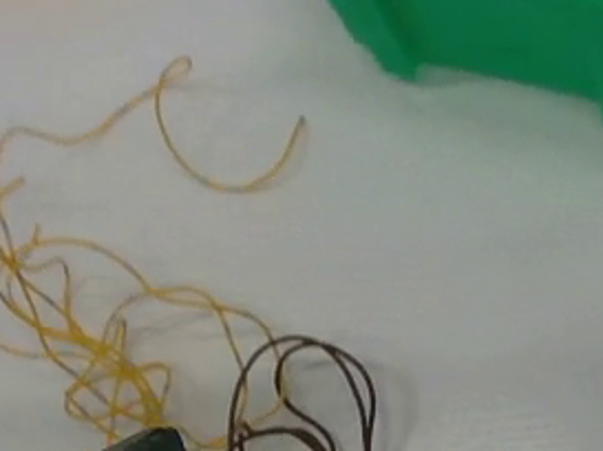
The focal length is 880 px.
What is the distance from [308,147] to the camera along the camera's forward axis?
0.348 meters

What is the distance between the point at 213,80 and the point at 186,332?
0.108m

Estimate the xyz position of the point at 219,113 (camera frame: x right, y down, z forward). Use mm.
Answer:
(-31, -44, 373)

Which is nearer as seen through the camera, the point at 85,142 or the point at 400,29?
the point at 400,29

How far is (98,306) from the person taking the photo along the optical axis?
36.1 centimetres

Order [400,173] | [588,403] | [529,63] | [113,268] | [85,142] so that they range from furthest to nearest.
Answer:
[85,142], [113,268], [400,173], [529,63], [588,403]

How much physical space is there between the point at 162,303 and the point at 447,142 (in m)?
0.125

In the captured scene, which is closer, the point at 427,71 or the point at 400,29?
the point at 400,29

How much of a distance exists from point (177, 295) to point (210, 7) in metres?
0.129

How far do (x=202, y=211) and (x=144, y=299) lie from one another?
0.041 meters

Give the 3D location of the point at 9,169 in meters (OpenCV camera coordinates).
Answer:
(-0.124, -0.023, 0.411)

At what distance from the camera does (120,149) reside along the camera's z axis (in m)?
0.388

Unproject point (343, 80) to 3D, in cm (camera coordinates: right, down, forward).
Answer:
(1.7, -5.6, 35.3)

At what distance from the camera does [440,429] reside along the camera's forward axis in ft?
0.920

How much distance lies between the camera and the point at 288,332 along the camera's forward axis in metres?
0.320

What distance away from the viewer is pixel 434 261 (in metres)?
0.306

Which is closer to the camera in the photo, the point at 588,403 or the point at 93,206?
the point at 588,403

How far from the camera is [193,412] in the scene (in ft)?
1.063

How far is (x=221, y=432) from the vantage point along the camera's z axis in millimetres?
316

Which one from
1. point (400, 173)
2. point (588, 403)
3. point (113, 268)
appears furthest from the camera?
point (113, 268)

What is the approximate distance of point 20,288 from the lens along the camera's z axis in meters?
0.382

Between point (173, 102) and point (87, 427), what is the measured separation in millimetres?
137

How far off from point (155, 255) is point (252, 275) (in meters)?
0.045
